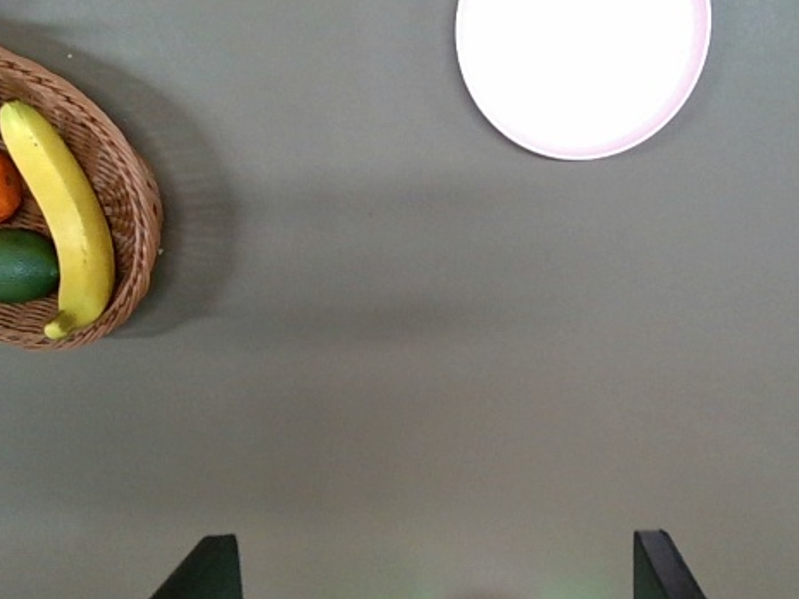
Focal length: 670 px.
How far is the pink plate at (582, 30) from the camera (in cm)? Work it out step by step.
True size ≈ 19.6 cm
Edge pixels: (457, 24), (710, 24)
Size in pixels = 710 − 457 = 253 px
Distance from the camera = focal length × true size / size in pixels = 670 × 19.6 / 253 = 51.9 cm
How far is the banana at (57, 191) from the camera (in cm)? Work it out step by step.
True size ≈ 17.6 cm
Edge pixels: (40, 114), (87, 324)
Size in pixels = √((87 − 40)² + (324 − 114)²) = 215 px
Distance from the camera = focal length × true size / size in pixels = 670 × 17.6 / 215 = 54.8 cm
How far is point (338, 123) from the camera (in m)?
0.571
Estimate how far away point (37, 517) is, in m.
0.722
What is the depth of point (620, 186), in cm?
57.3
